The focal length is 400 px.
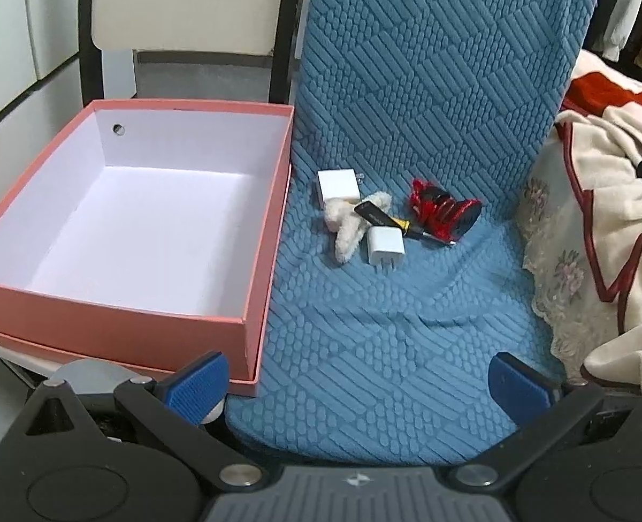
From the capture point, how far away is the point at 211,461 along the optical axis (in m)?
0.064

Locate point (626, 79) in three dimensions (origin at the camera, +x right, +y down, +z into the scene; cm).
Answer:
(65.4, -40.4, 61.1)

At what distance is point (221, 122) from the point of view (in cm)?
51.9

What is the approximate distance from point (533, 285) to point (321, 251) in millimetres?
295

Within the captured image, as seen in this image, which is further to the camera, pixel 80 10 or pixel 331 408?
pixel 80 10

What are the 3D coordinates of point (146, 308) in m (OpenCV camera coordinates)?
(-0.194, 0.051, 0.411)

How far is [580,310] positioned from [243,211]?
1.463 ft

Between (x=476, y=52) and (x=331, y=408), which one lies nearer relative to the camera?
(x=331, y=408)

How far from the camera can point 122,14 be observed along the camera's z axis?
17.57 inches

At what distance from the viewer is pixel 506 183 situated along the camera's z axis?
1.811 ft

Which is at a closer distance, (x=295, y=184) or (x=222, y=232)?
(x=222, y=232)

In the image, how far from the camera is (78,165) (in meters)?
0.488

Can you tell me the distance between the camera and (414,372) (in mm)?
392

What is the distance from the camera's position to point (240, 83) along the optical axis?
5.572ft

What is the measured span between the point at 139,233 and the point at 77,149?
0.165 m

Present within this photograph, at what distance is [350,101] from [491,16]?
0.222m

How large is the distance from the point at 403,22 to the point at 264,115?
0.723 ft

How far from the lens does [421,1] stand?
1.311 ft

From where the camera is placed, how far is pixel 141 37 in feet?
1.546

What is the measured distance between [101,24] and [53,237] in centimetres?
32.1

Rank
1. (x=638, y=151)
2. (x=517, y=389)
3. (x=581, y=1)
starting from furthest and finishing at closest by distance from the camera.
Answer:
1. (x=638, y=151)
2. (x=581, y=1)
3. (x=517, y=389)

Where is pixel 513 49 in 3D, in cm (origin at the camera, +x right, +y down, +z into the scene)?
(24.4, -27.8, 42.2)

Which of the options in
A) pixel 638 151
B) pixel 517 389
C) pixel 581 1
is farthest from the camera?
pixel 638 151
